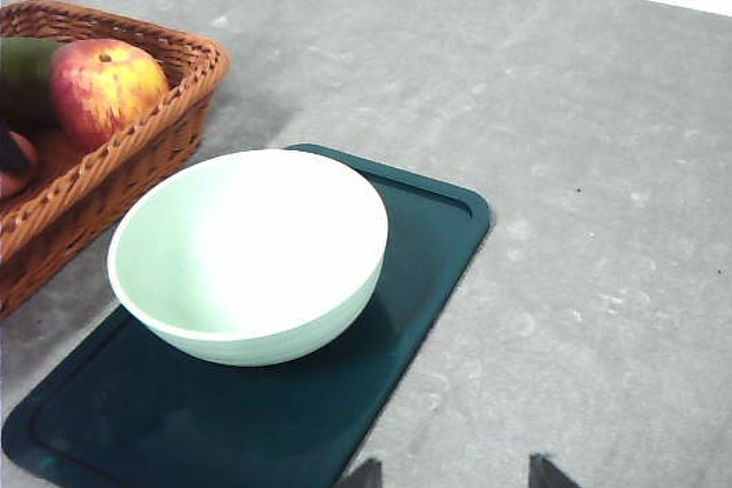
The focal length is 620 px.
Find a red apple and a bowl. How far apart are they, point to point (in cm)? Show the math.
Red apple: at (105, 82), depth ≈ 37.3 cm
Bowl: at (246, 259), depth ≈ 35.6 cm
Offset in the image plane ≈ 14.0 cm
Depth offset = 37.3 - 35.6 = 1.7 cm
Total distance = sqrt(offset in the image plane^2 + depth offset^2) = sqrt(14.0^2 + 1.7^2) = 14.1 cm
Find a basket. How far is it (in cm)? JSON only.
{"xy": [80, 192], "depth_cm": 33.0}
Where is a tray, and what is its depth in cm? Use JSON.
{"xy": [207, 454], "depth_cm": 30.0}
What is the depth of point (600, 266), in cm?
38.2
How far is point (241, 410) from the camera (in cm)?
31.6
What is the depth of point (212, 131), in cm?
46.3
